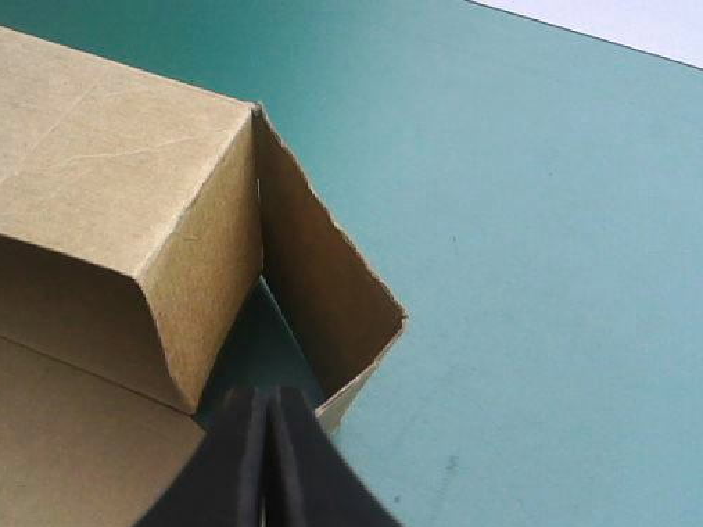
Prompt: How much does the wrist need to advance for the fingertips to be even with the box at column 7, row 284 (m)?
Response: 0.292 meters in the pointing direction.

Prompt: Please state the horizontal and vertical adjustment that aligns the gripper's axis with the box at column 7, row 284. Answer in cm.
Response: You'd move 15.8 centimeters to the left and 9.6 centimeters down.

